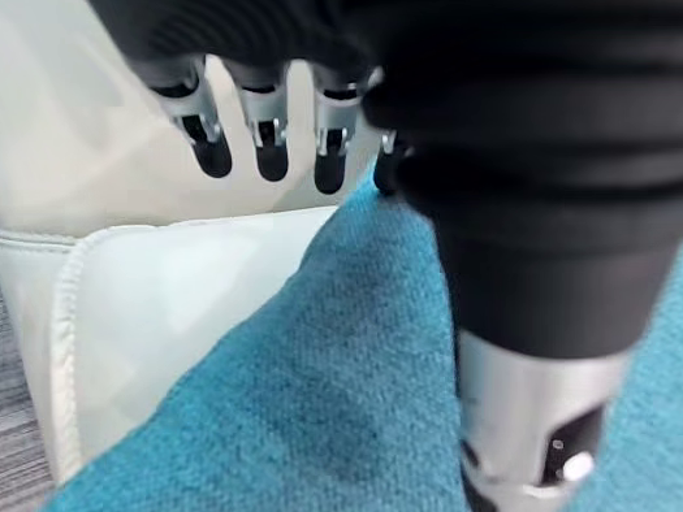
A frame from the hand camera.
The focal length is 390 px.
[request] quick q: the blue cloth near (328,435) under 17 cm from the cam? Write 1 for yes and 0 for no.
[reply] 1
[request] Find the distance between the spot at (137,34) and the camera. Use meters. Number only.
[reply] 0.075
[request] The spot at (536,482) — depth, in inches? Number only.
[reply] 2.5
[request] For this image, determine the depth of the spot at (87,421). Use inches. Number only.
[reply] 6.7
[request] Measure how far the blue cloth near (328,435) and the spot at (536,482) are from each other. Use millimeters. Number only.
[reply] 52
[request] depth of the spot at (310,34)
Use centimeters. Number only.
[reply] 6.9
